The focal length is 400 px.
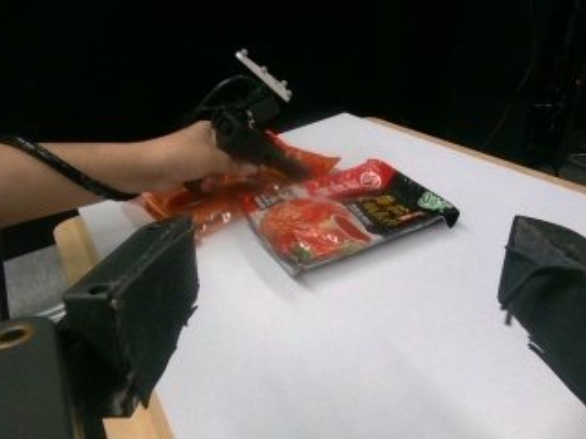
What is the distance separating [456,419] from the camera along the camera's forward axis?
25.5cm

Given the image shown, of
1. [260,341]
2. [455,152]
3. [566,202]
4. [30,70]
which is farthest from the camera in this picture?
[30,70]

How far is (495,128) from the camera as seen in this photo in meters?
1.536

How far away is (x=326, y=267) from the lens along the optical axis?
396mm

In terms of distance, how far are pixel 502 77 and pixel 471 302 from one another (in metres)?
1.380

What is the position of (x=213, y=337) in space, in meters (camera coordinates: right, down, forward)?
(-0.067, 0.099, 0.338)

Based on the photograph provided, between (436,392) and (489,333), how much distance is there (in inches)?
2.84

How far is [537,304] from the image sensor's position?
0.269 ft

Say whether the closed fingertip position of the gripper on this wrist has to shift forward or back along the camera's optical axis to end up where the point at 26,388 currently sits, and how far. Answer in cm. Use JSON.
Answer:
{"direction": "back", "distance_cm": 6.1}

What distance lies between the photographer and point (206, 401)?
28.9 cm

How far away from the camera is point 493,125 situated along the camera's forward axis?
5.023 feet

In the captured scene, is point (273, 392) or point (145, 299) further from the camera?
point (273, 392)

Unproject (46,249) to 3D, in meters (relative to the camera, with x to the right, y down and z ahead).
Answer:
(-0.967, 0.119, 1.597)

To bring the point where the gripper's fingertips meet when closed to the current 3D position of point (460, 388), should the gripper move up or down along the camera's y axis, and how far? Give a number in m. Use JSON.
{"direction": "down", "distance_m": 0.112}

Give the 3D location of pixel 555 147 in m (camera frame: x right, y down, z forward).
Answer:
(1.121, -0.308, 1.642)

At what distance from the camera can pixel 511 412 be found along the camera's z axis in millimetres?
254

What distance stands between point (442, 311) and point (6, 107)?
1.178 m

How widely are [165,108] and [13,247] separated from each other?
0.674 meters

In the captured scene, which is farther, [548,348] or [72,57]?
[72,57]

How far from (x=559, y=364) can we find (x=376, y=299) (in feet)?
0.922

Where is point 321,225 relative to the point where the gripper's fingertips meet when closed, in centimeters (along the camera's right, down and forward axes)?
(1.6, 0.0, 28.7)

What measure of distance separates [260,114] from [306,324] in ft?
0.757

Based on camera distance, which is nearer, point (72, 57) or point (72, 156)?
point (72, 156)

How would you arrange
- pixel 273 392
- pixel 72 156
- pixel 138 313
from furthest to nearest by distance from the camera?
pixel 72 156 → pixel 273 392 → pixel 138 313

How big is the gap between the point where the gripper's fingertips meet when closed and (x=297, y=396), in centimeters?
21.0

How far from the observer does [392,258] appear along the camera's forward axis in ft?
1.306

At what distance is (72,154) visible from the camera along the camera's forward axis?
0.384 m
